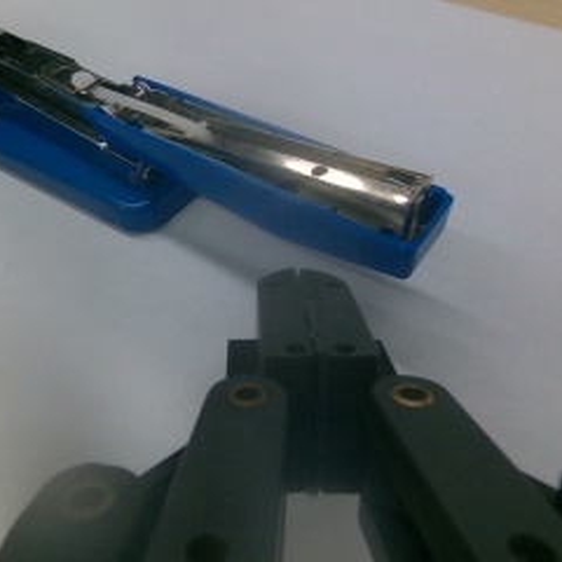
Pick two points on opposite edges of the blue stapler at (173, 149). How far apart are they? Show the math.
Actual size: about 4.6 cm
Edge pixels: (143, 229), (194, 96)
Apparent size = sqrt((194 - 143)^2 + (229 - 96)^2) = 142 px
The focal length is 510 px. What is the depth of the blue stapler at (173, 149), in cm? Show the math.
Distance from the camera = focal length * actual size / apparent size = 510 * 4.6 / 142 = 16.5 cm
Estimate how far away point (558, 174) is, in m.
0.180
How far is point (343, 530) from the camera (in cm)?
11.0
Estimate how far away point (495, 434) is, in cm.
12.2
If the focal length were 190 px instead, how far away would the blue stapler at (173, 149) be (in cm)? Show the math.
Distance from the camera = focal length * actual size / apparent size = 190 * 4.6 / 142 = 6.2 cm
